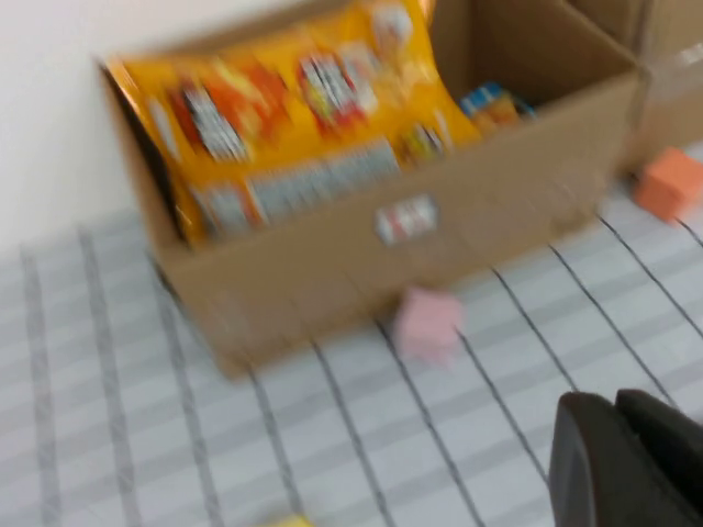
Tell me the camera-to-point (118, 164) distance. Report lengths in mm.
approx. 563 mm

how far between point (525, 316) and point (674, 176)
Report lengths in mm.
approx. 155 mm

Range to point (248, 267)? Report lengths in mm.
approx. 387 mm

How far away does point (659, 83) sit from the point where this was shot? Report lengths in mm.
approx. 479 mm

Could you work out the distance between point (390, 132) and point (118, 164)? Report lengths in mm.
approx. 255 mm

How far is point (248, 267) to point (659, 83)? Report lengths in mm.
approx. 324 mm

